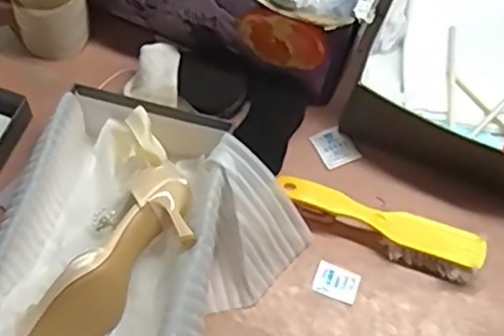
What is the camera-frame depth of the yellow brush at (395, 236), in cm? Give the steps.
Edges: (278, 182), (486, 252)
Actual size across the view ≈ 23.6 cm
Size in pixels = √((486 − 278)² + (252 − 182)²) = 219 px
Focal length ≈ 650 px
Distance from the camera = focal length × actual size / size in pixels = 650 × 23.6 / 219 = 70.0 cm
